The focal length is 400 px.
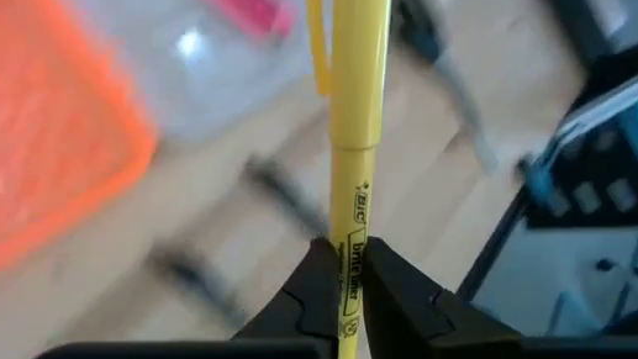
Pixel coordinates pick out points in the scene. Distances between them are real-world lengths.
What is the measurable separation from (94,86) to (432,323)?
0.680ft

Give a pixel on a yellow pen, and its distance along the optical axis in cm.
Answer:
(356, 103), 8.4 cm

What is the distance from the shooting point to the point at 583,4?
0.500 m

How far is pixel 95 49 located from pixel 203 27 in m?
0.064

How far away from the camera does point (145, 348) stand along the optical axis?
3.5cm

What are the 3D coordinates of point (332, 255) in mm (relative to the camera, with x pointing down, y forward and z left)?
(18, 93, -3)

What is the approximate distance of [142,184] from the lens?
0.210 m

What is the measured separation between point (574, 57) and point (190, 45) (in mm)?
492

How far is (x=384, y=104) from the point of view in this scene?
0.319 m

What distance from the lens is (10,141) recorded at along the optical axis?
18.0cm

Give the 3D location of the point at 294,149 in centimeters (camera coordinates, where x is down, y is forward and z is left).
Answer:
(-2.0, 26.6, 1.7)

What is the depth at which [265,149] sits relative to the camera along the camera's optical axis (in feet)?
0.833

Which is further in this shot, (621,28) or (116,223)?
(621,28)

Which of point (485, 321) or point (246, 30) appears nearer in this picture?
point (485, 321)

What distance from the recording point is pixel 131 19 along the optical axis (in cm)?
21.9

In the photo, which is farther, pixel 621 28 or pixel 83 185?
pixel 621 28

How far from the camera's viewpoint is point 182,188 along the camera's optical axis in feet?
0.726

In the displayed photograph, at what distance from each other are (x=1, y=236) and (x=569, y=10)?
0.600m
